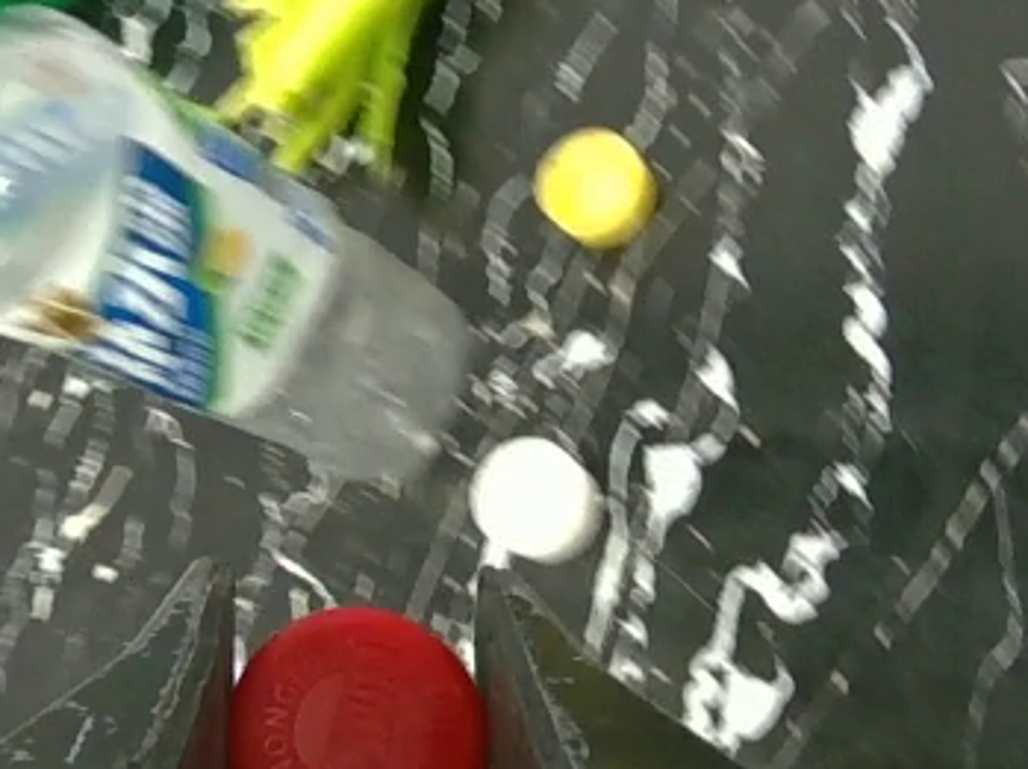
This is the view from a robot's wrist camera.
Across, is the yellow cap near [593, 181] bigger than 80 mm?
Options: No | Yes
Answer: No
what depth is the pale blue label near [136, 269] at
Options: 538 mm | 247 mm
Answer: 247 mm
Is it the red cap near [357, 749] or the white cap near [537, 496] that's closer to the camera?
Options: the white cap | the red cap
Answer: the red cap
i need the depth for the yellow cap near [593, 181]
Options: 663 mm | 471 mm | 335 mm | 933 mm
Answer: 335 mm
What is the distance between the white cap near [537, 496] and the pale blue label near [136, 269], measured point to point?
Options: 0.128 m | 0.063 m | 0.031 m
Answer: 0.128 m
